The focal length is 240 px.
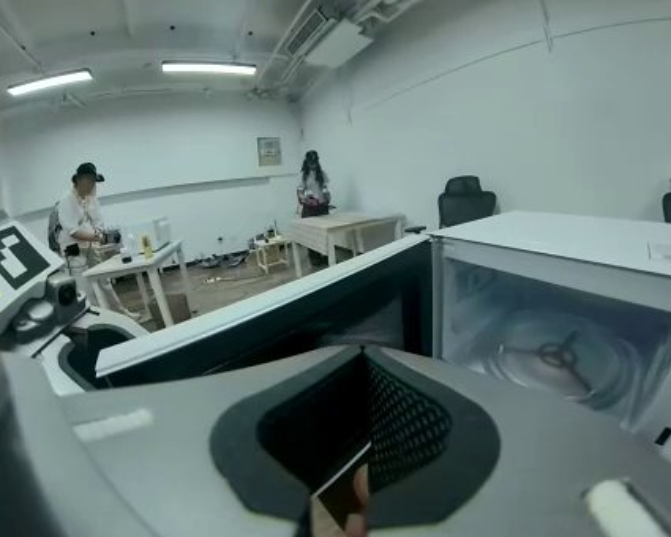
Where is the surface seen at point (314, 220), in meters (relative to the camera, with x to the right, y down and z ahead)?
(-0.242, -0.548, 2.705)

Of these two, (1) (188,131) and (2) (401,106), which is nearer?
(2) (401,106)

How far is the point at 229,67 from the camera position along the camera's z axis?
229.3 cm

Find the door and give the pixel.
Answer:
[270,308]

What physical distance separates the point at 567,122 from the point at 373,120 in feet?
7.140

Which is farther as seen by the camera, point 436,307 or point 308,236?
point 308,236

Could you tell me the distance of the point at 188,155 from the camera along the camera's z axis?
358.1 centimetres

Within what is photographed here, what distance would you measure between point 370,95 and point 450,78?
1209 mm

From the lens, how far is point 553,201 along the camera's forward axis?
1.258 metres

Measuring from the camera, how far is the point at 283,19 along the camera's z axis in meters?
2.052

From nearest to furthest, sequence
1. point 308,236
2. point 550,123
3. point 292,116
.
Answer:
1. point 550,123
2. point 308,236
3. point 292,116

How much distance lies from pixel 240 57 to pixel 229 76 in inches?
24.37

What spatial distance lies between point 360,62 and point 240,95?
8.021 feet

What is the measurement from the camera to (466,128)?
1656mm

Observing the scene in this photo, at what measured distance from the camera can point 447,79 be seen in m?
1.621

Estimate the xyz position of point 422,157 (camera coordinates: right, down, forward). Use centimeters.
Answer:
(88.2, -113.7, 216.4)

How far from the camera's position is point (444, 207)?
73.99 inches

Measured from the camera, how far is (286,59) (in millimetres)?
2734
